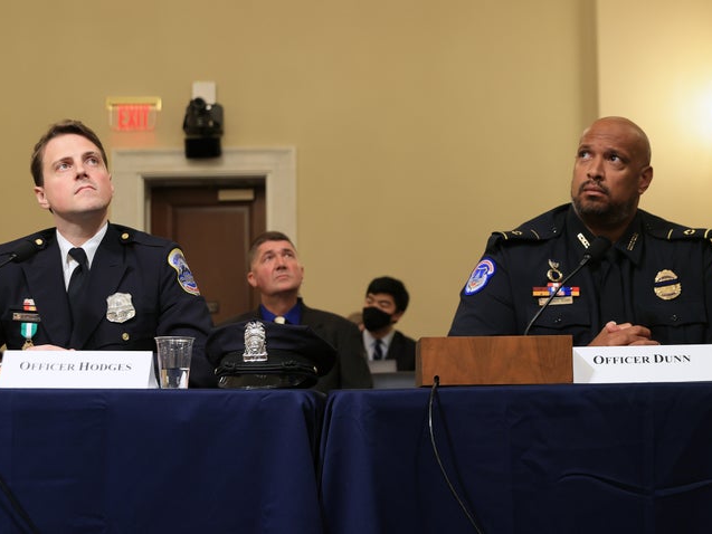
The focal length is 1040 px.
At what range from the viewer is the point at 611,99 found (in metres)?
5.77

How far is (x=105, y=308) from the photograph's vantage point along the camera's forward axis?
263 centimetres

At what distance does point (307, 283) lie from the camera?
6102 mm

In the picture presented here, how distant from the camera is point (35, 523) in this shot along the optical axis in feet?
5.53

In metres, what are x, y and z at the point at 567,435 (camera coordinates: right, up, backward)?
(0.36, -0.29, -1.78)

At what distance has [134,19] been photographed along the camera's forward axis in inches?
245

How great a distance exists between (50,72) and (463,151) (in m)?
2.51

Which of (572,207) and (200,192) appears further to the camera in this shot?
(200,192)

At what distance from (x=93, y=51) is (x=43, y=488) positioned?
4908mm

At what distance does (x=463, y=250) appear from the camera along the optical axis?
609 centimetres

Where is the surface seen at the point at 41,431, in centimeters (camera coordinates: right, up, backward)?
(-52, -27, -172)

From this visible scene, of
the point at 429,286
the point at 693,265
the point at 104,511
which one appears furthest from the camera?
the point at 429,286

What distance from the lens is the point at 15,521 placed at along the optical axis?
5.52 feet

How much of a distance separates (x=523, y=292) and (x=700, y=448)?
1.03m

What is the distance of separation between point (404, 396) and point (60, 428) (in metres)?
0.57

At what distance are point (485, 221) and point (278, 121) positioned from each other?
1.36 meters

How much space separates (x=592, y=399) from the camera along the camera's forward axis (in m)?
1.79

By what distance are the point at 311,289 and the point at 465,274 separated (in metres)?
0.91

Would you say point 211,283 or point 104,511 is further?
point 211,283

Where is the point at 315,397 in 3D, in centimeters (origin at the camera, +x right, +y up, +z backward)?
(-7, -22, -173)

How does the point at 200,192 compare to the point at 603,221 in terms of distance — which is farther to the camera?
the point at 200,192

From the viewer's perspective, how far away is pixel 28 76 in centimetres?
618

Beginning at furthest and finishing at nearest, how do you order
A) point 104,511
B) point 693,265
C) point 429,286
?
1. point 429,286
2. point 693,265
3. point 104,511
